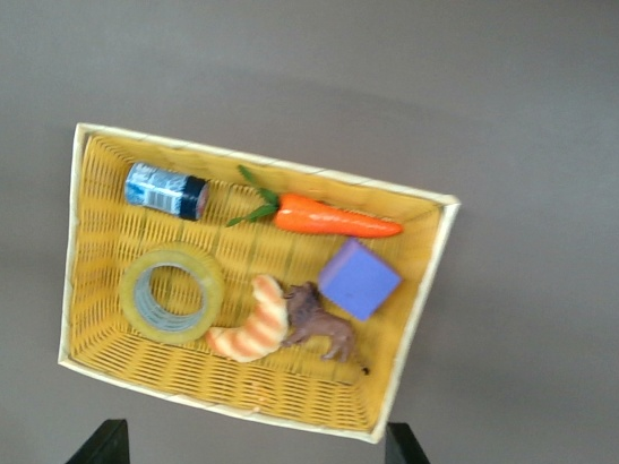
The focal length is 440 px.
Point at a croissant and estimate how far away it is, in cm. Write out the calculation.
Position in the image: (248, 342)
Opposite edges: (227, 356), (282, 295)
Apparent size = sqrt((282 - 227)^2 + (356 - 295)^2) = 82 px
Actual size ≈ 10.1 cm
Depth = focal length * actual size / apparent size = 440 * 10.1 / 82 = 54.2 cm
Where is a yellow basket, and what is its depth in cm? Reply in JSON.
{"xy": [293, 389], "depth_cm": 54.0}
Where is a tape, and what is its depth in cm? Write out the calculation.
Position in the image: (165, 327)
Opposite edges: (124, 311), (221, 278)
Apparent size = sqrt((221 - 124)^2 + (311 - 278)^2) = 102 px
Actual size ≈ 11.5 cm
Depth = focal length * actual size / apparent size = 440 * 11.5 / 102 = 49.6 cm
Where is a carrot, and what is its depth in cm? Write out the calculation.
Position in the image: (299, 214)
Opposite edges: (265, 201), (402, 229)
Apparent size = sqrt((402 - 265)^2 + (229 - 201)^2) = 140 px
Actual size ≈ 15.5 cm
Depth = focal length * actual size / apparent size = 440 * 15.5 / 140 = 48.7 cm
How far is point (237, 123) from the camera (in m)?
0.49
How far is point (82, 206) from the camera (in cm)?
46.2
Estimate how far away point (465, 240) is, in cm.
50.6
